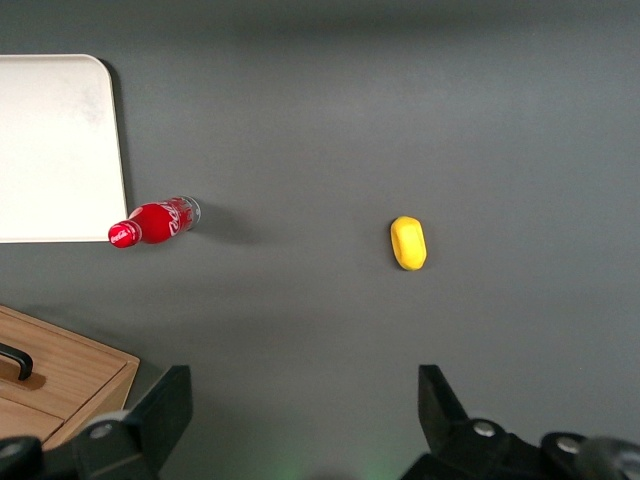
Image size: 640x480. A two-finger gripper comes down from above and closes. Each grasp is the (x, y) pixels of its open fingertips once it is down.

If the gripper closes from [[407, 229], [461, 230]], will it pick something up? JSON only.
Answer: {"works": false, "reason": "finger_hits_object"}

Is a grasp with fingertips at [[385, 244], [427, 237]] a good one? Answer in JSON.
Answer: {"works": true}

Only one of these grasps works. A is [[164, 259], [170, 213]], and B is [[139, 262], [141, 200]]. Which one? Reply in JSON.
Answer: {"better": "B", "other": "misses"}

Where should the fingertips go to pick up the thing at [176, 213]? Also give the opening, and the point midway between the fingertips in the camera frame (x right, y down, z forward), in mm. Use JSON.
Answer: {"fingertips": [[131, 207], [150, 248]], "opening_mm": 50, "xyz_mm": [-210, -14, 439]}

